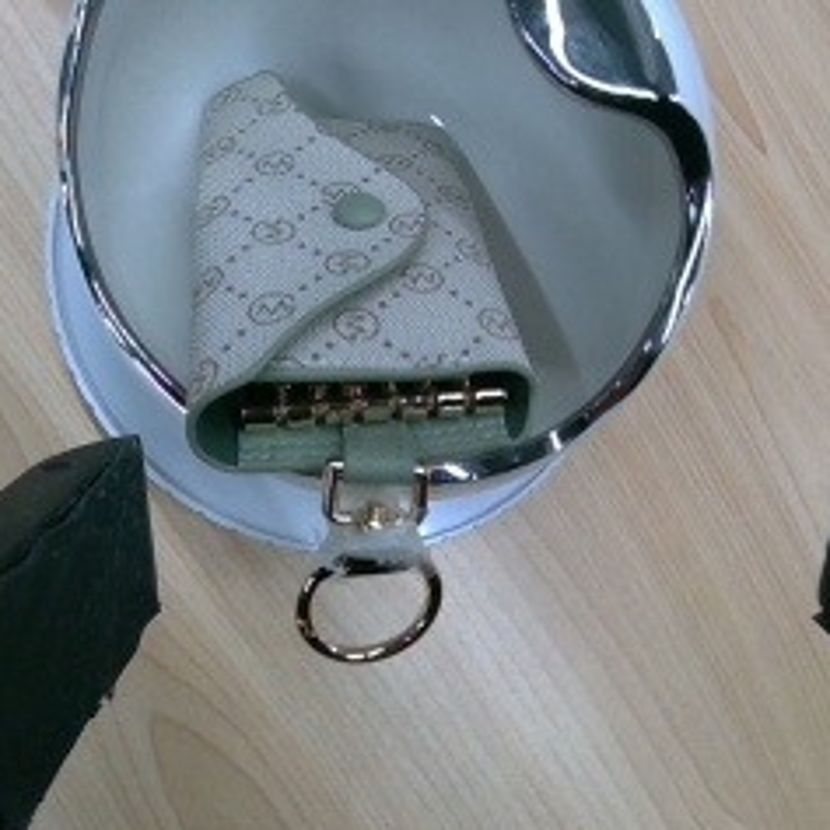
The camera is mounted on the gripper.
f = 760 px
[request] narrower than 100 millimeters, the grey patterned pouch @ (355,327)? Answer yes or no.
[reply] Yes
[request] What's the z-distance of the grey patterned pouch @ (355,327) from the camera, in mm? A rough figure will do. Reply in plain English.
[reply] In this image, the depth of the grey patterned pouch @ (355,327) is roughly 136 millimeters.
